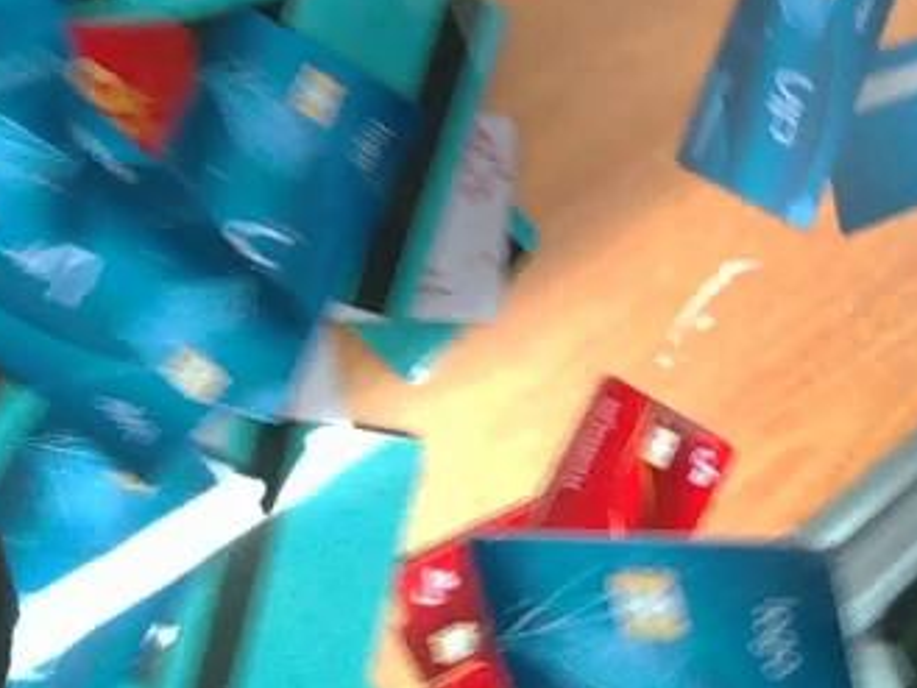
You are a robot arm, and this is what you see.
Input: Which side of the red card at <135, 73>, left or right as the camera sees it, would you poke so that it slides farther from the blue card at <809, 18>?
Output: Right
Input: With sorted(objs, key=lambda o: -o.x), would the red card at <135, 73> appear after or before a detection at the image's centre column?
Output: After
